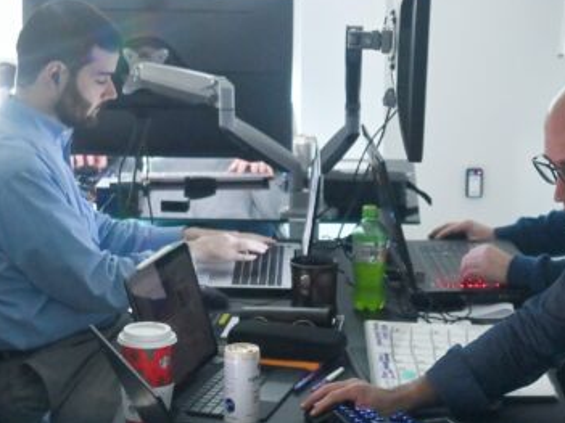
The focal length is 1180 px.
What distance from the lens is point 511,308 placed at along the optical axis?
7.44 ft

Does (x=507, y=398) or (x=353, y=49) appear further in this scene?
(x=353, y=49)

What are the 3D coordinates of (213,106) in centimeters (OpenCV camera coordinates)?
(-16, -24, 270)

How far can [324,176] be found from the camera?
2.84m

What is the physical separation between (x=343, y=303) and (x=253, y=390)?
0.67m

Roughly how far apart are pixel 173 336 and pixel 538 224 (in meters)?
1.31

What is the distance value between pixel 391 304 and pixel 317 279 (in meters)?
0.17

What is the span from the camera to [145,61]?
2.60 meters

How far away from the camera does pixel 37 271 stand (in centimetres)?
230

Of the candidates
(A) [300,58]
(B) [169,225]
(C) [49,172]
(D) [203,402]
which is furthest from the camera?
(A) [300,58]

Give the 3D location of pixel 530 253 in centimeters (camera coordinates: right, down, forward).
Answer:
(59, 10, 275)

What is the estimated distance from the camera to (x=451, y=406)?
1742 millimetres

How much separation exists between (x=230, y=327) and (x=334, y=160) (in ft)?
2.64

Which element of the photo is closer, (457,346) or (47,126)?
(457,346)

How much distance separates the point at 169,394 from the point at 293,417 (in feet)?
0.59

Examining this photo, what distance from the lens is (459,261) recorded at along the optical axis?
8.29ft

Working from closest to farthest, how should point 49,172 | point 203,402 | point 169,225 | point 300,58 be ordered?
point 203,402, point 49,172, point 169,225, point 300,58

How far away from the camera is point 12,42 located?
4.50m

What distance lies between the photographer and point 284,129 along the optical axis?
286 cm

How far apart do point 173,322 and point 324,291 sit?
1.47 feet

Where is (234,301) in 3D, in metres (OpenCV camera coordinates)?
(-0.09, 0.17, 2.29)

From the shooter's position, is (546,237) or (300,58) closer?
(546,237)

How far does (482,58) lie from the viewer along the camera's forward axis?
4.46 metres
